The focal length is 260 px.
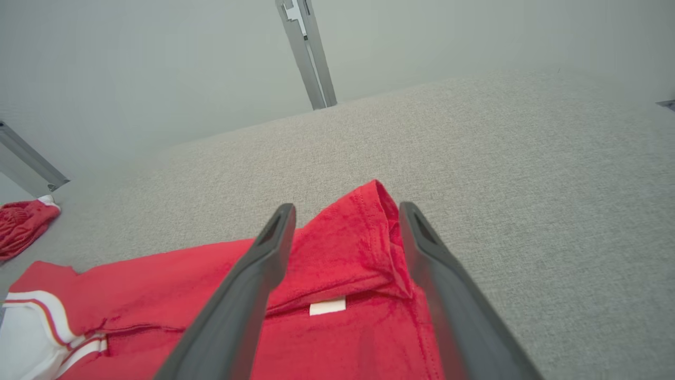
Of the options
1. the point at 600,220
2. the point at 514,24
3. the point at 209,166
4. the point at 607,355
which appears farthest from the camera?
the point at 514,24

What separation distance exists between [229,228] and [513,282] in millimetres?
256

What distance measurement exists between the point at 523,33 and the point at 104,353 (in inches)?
36.54

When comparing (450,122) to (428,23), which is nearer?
(450,122)

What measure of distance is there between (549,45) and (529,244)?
712 mm

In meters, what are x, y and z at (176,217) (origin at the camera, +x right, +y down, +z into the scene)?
(-0.195, 0.033, 0.312)

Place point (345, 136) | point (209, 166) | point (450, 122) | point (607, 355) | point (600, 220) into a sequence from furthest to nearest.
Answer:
point (209, 166) → point (345, 136) → point (450, 122) → point (600, 220) → point (607, 355)

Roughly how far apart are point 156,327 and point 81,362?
6.9 cm

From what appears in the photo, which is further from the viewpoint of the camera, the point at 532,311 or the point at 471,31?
the point at 471,31

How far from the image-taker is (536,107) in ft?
0.994

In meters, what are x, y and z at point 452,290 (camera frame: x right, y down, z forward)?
(0.031, 0.027, 0.069)

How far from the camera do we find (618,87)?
306 millimetres

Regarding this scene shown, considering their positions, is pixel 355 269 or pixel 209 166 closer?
pixel 355 269

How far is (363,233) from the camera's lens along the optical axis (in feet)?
0.614

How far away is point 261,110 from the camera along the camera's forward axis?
765mm

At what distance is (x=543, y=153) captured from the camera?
248mm

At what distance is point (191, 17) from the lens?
1.989ft

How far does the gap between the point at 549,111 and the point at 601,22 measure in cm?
57.9

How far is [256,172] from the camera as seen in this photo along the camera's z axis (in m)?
0.338

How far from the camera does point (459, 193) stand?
23.6cm

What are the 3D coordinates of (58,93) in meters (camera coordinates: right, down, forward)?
(-0.816, -0.282, 0.717)

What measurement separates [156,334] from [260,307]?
0.204 meters

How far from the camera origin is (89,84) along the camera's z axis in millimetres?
707
